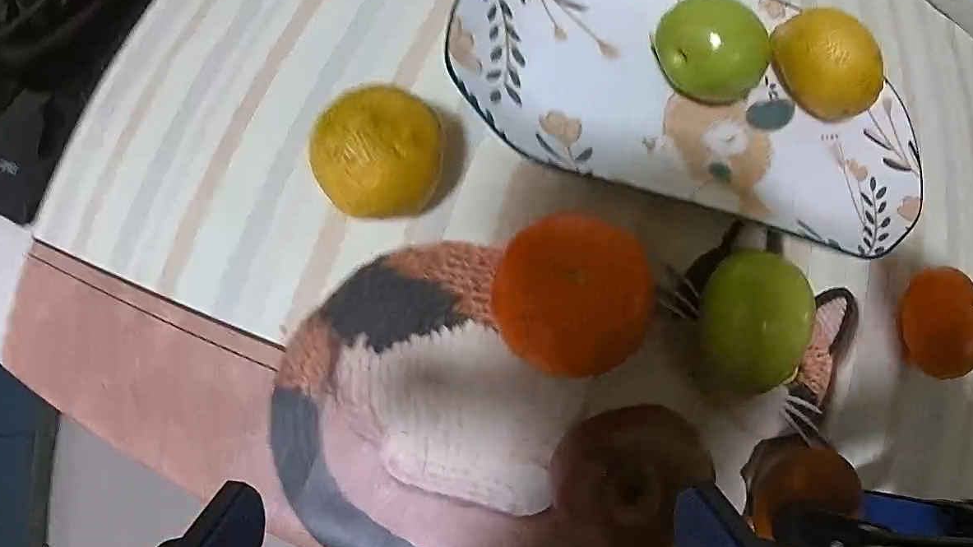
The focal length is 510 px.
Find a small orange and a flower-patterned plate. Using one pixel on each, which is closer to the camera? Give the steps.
Small orange: at (575, 289), depth ≈ 17.3 cm
Flower-patterned plate: at (547, 44), depth ≈ 22.9 cm
Compare the depths: 17.3 < 22.9
Closer to the camera: small orange
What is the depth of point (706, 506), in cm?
9.1
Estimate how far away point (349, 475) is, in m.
0.220
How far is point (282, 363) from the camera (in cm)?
22.6
